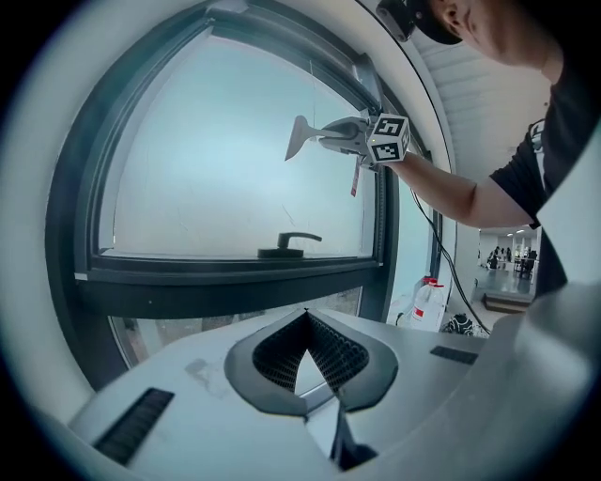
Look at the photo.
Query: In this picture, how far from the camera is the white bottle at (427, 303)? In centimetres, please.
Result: 92.7 cm
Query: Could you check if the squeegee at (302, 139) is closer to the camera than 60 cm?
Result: yes
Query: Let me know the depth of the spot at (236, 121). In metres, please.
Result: 0.280 m
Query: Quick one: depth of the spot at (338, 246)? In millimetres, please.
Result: 488 mm
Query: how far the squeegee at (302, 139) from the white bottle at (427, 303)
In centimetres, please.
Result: 148.2 cm
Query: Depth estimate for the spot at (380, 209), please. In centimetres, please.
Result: 52.5 cm
